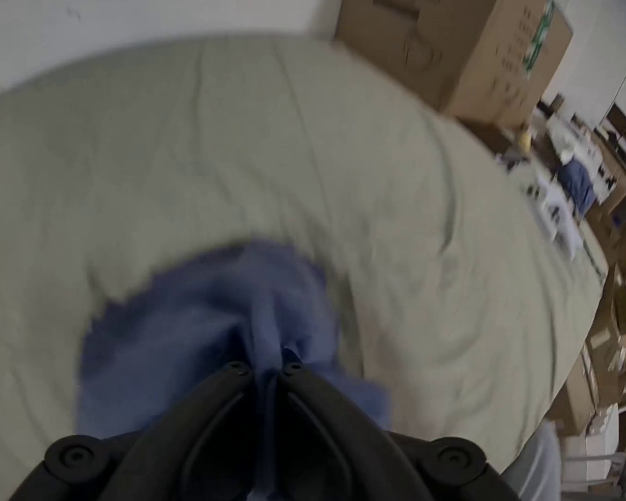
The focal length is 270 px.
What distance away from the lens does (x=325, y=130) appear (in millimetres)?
410

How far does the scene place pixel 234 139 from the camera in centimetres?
35.1

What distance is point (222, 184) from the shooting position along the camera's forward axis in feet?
0.997

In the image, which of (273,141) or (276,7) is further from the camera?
(276,7)

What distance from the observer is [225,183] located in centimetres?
30.6

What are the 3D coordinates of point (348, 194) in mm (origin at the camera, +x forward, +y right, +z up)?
(342, 47, 72)

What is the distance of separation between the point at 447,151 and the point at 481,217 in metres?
0.166

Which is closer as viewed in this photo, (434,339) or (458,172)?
(434,339)

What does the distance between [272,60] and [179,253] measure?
0.554 m

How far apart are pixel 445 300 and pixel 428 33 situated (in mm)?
646

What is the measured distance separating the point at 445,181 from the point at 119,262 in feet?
1.608

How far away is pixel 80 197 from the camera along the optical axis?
0.245 m

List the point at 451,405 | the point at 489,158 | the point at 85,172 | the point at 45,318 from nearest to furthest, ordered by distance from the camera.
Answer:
1. the point at 45,318
2. the point at 451,405
3. the point at 85,172
4. the point at 489,158

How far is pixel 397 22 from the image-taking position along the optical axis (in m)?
0.552

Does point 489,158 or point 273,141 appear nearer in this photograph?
point 273,141

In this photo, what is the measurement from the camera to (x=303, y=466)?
0.070m

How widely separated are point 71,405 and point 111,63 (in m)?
0.775

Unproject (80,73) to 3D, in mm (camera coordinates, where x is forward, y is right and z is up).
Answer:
(399, -589, 473)

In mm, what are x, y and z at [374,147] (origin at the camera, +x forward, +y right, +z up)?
(417, 107, 169)

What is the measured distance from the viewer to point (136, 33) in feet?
1.672

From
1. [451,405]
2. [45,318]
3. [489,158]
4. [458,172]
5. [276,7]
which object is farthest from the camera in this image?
[276,7]

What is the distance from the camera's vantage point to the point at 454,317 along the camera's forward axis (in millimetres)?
289

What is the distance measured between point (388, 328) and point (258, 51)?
0.701m
